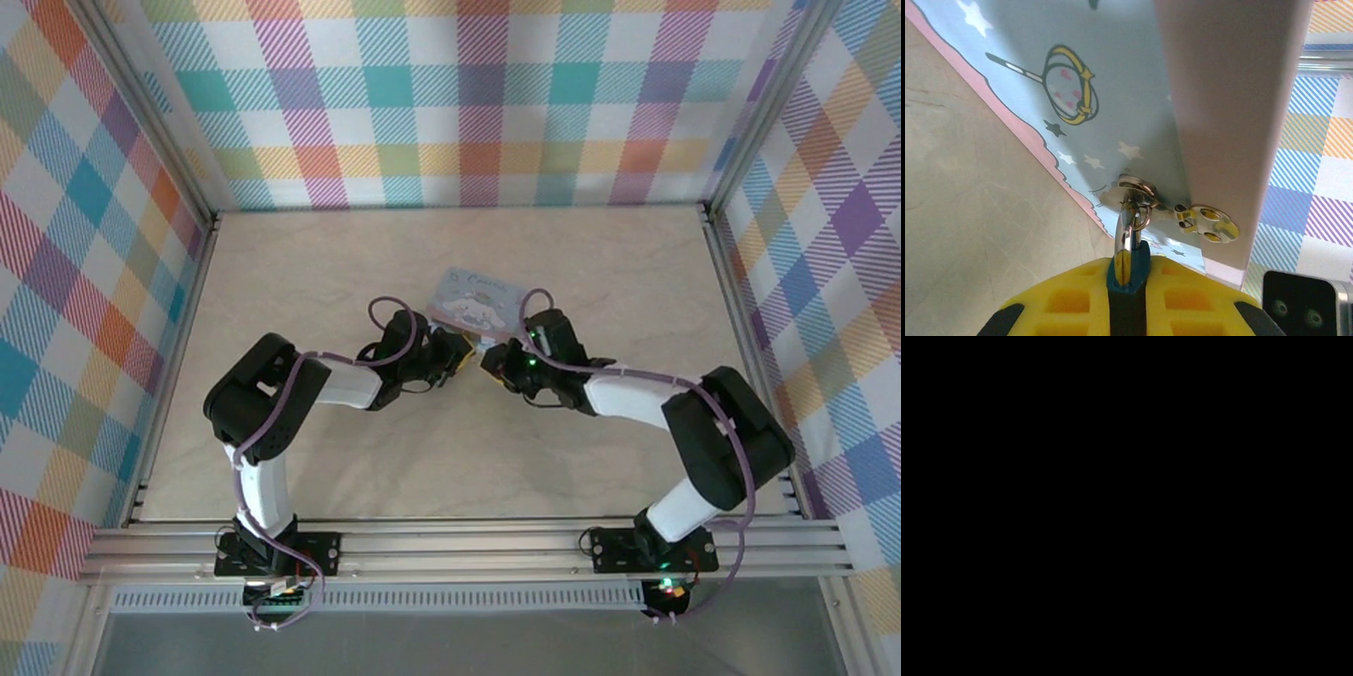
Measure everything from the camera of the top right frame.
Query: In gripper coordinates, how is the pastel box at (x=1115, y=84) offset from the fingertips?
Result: 0.3 cm left, 6.4 cm up and 1.6 cm back from the fingertips.
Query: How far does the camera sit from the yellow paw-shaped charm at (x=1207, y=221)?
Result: That's 7.4 cm.
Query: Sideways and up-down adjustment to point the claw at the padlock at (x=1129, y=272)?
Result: 0.0 cm right and 1.6 cm up.
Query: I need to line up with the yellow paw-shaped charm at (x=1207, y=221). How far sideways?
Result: 2.2 cm right, more or less.
